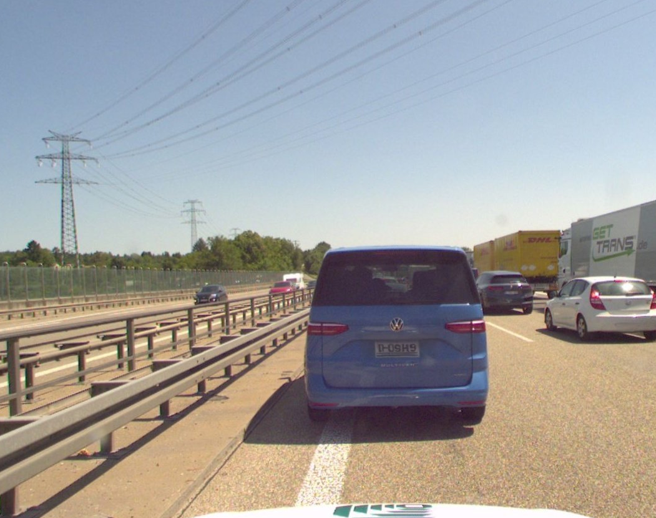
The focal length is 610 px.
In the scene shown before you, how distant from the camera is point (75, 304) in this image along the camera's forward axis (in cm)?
4603

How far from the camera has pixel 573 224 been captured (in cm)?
2427

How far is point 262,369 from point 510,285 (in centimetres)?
1496

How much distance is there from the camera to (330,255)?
584cm

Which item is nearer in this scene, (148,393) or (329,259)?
(148,393)

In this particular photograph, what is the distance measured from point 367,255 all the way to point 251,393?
2.96 m

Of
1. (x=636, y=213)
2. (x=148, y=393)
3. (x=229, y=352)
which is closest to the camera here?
(x=148, y=393)

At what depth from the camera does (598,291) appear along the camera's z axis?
43.1 feet

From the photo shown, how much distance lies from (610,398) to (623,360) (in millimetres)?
3546

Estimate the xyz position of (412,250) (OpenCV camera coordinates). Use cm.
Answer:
(83, -8, 578)

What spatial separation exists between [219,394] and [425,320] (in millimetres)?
3181

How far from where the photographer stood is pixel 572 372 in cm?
909

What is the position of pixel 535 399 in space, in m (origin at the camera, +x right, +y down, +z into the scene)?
(2.53, 1.69, 7.12)

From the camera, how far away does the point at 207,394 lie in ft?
25.2

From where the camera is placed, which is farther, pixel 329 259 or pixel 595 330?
pixel 595 330

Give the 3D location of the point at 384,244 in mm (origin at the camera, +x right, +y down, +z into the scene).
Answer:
(627, -149, 6428)

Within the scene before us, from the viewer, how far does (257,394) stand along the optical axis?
298 inches

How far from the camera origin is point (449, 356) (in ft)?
18.6

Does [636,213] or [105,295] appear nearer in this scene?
[636,213]

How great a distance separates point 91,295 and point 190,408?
47.8 meters

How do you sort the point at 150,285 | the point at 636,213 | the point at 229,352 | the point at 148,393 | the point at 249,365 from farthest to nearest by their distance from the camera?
the point at 150,285 > the point at 636,213 > the point at 249,365 > the point at 229,352 > the point at 148,393

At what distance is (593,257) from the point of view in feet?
72.2

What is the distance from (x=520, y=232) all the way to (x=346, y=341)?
3122 cm
